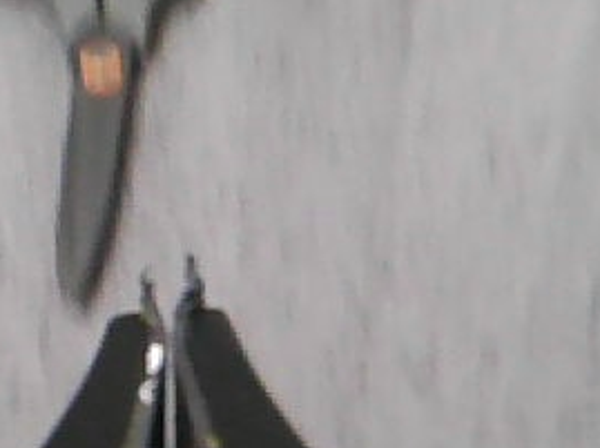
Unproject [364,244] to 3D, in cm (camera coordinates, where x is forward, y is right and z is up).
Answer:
(24.6, 1.4, -0.4)

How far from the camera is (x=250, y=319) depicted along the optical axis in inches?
8.83

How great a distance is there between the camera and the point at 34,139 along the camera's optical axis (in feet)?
0.877

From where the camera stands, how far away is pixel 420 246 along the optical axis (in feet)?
0.809

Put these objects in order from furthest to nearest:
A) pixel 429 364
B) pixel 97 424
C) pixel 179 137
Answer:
pixel 179 137
pixel 429 364
pixel 97 424

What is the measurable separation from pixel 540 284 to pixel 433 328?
0.029 m

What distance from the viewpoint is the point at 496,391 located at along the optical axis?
0.216 metres

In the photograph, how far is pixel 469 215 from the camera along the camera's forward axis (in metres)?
0.258

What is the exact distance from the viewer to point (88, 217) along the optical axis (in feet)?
0.785

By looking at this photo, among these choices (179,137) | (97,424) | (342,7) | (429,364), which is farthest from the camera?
(342,7)

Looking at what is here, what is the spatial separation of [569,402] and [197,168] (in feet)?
0.324

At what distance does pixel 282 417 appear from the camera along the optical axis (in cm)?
9.3

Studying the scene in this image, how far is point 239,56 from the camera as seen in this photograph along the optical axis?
30.6 centimetres

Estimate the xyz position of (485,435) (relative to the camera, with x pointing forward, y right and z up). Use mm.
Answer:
(207, 32, -37)

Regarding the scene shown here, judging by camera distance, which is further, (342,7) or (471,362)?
(342,7)

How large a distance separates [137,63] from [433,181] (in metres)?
0.087

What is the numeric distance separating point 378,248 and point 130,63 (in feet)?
0.286

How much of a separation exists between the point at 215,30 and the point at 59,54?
47 mm

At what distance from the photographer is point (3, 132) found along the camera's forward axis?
0.882 ft

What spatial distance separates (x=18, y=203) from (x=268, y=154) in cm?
6.2

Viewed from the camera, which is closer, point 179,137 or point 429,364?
point 429,364

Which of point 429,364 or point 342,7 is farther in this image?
point 342,7

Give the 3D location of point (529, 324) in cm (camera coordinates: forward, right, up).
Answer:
(23.1, 4.5, -1.9)
